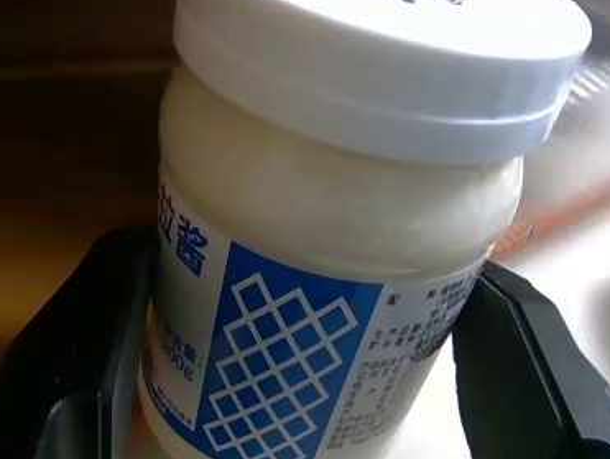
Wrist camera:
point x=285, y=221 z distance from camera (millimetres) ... 74
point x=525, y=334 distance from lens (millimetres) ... 88
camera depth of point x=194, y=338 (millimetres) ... 92
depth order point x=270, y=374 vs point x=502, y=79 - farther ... point x=270, y=374
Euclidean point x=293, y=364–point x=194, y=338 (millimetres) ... 15
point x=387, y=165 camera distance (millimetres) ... 71
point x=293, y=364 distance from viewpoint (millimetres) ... 86
